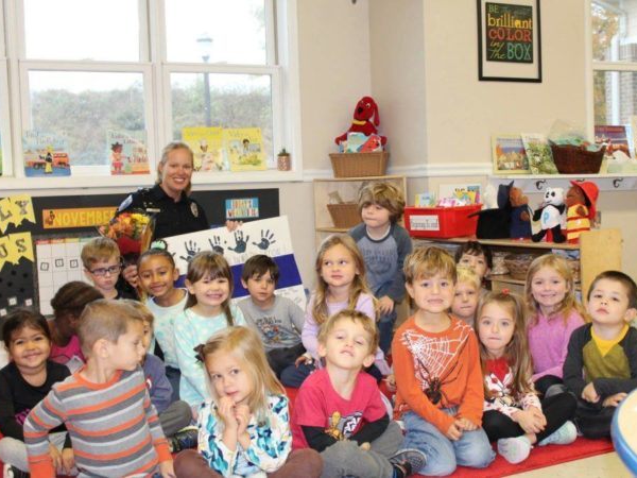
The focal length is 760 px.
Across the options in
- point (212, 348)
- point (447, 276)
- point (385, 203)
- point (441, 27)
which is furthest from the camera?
point (441, 27)

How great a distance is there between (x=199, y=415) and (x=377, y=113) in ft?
10.5

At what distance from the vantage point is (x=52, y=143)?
14.4ft

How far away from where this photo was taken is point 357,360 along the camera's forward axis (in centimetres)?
242

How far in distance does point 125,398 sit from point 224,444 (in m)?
0.33

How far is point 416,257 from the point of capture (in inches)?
110

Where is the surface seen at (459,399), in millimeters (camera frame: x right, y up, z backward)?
(492, -563, -2668)

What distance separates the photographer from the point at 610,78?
5.35 metres

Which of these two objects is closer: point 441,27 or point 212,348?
point 212,348

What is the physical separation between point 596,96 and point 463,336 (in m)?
3.28

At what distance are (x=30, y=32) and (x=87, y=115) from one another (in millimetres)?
554

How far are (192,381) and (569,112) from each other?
10.7ft

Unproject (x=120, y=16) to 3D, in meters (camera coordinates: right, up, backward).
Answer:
(-1.19, 1.34, -4.63)

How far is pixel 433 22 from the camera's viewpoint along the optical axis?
15.0ft

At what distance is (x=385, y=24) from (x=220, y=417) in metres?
3.42

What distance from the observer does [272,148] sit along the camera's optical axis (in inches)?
198

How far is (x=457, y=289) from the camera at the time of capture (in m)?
3.15

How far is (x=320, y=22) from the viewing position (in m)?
4.95

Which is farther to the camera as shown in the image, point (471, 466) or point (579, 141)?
point (579, 141)

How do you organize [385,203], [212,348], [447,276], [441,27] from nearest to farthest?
[212,348] < [447,276] < [385,203] < [441,27]

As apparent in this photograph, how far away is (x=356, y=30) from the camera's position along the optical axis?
5.07m

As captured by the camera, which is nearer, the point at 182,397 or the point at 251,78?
the point at 182,397

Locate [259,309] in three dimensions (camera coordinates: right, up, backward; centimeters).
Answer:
(-28, -34, -366)
